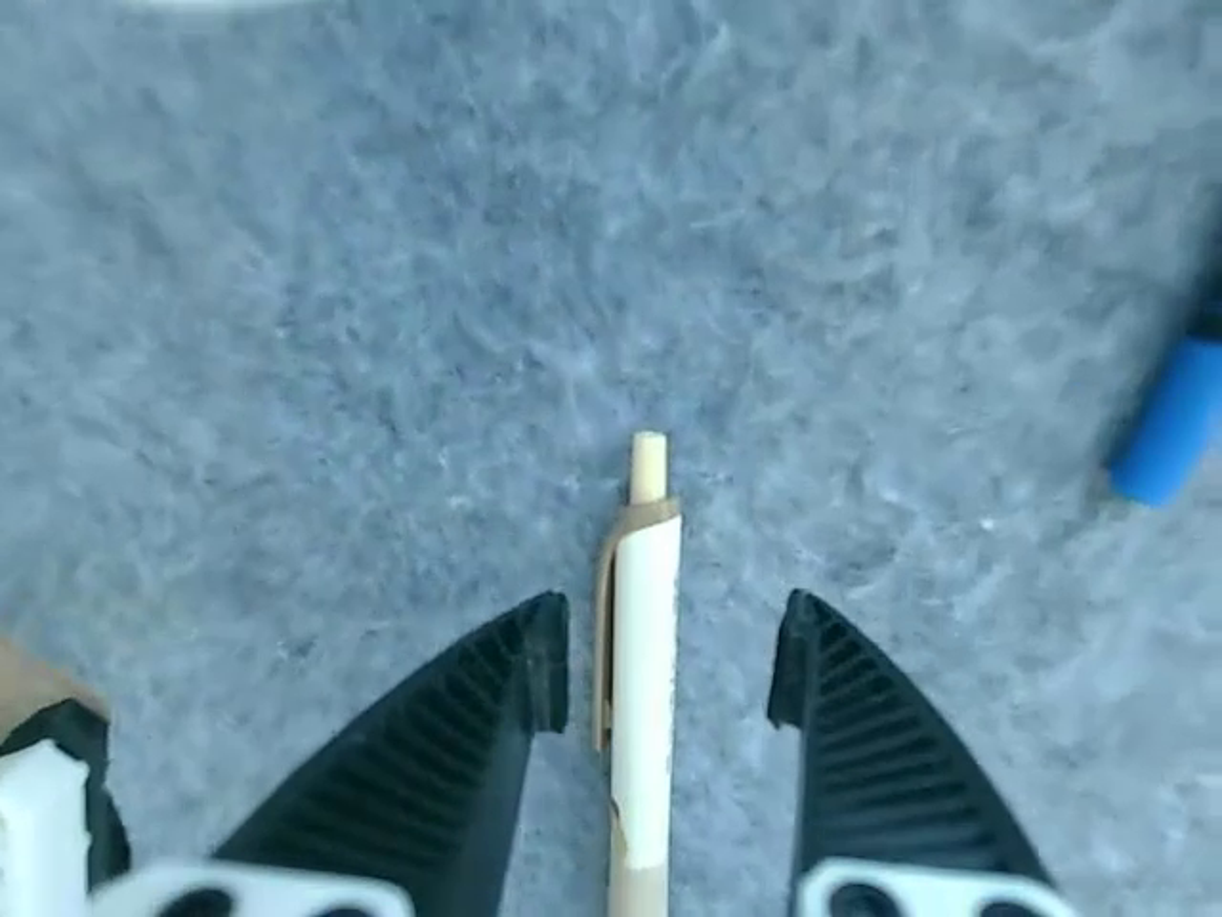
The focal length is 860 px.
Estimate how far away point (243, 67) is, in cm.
13.1
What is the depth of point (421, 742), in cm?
9.7
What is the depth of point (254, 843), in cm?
8.0
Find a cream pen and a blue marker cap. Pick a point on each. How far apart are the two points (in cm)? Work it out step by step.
Cream pen: pixel (646, 631), depth: about 13.7 cm
Blue marker cap: pixel (1169, 423), depth: about 12.7 cm
Difference across the image: about 8.4 cm
Depth difference = 13.7 - 12.7 = 1.0 cm
Straight-line distance = sqrt(difference across the image^2 + depth difference^2) = sqrt(8.4^2 + 1.0^2) = 8.5 cm
